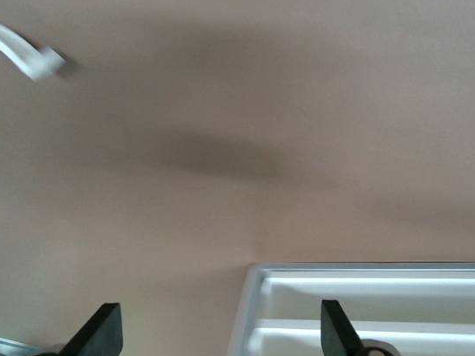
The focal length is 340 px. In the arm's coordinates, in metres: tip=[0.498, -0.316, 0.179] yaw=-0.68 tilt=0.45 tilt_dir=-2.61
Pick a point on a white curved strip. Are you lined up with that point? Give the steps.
White curved strip: pixel (41, 63)
Spot straight below the gripper: (265, 150)
Error right in the image ≈ -0.204 m
Error up in the image ≈ 0.082 m
Image right, in the arm's axes = (cos(yaw), sin(yaw)) = (cos(-0.68), sin(-0.68)) = (0.778, -0.629)
Image up, in the arm's axes = (-sin(yaw), cos(yaw)) = (0.629, 0.778)
Move = error right × image right + error up × image up = -0.204 × (0.778, -0.629) + 0.082 × (0.629, 0.778) = (-0.107, 0.192) m
Goal = tip + move = (0.498, -0.316) + (-0.107, 0.192) = (0.391, -0.124) m
Distance to move = √((-0.107)² + 0.192²) = 0.220 m
Lined up (within 0.02 m)? 0.220 ≥ 0.02, so no
